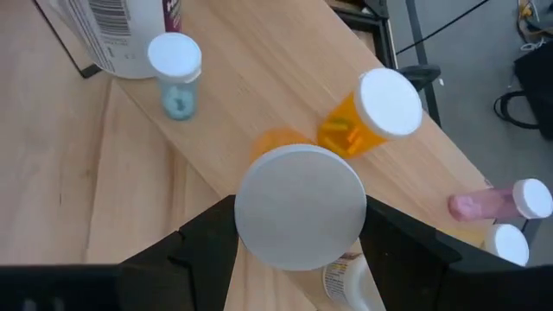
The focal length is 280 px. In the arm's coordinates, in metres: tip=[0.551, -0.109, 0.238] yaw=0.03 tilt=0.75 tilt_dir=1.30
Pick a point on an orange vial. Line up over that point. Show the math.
Orange vial: at (377, 117)
Where the gripper would land: (301, 203)
Error right in the image: about 0.055 m
Error up in the image: about 0.055 m
Image right, in the arm's axes = (cos(yaw), sin(yaw)) = (cos(0.03), sin(0.03)) = (1.000, 0.030)
Image up, in the arm's axes = (-sin(yaw), cos(yaw)) = (-0.030, 1.000)
Move = error right * image right + error up * image up = 0.055 * (1.000, 0.030) + 0.055 * (-0.030, 1.000) = (0.053, 0.057) m
Target = tip + move = (0.551, -0.109) + (0.053, 0.057) = (0.604, -0.052) m
Distance to move = sqrt(0.053^2 + 0.057^2) = 0.078 m
Lined up before moving (within 0.02 m)? 0.078 >= 0.02, so no
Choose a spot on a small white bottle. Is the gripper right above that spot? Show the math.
Small white bottle: at (348, 282)
Where the gripper would land: (301, 203)
Error right in the image: about 0.050 m
Error up in the image: about -0.034 m
Image right, in the arm's axes = (cos(yaw), sin(yaw)) = (cos(0.03), sin(0.03)) = (1.000, 0.030)
Image up, in the arm's axes = (-sin(yaw), cos(yaw)) = (-0.030, 1.000)
Move = error right * image right + error up * image up = 0.050 * (1.000, 0.030) + (-0.034) * (-0.030, 1.000) = (0.051, -0.033) m
Target = tip + move = (0.551, -0.109) + (0.051, -0.033) = (0.602, -0.142) m
Distance to move = sqrt(0.051^2 + (-0.033)^2) = 0.061 m
Lined up (within 0.02 m)? 0.061 >= 0.02, so no
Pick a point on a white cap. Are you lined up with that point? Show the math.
White cap: at (174, 50)
Where the gripper would land: (301, 203)
Error right in the image: about -0.058 m
Error up in the image: about 0.080 m
Image right, in the arm's axes = (cos(yaw), sin(yaw)) = (cos(0.03), sin(0.03)) = (1.000, 0.030)
Image up, in the arm's axes = (-sin(yaw), cos(yaw)) = (-0.030, 1.000)
Move = error right * image right + error up * image up = -0.058 * (1.000, 0.030) + 0.080 * (-0.030, 1.000) = (-0.060, 0.078) m
Target = tip + move = (0.551, -0.109) + (-0.060, 0.078) = (0.491, -0.031) m
Distance to move = sqrt((-0.060)^2 + 0.078^2) = 0.098 m
Lined up (within 0.02 m)? 0.098 >= 0.02, so no
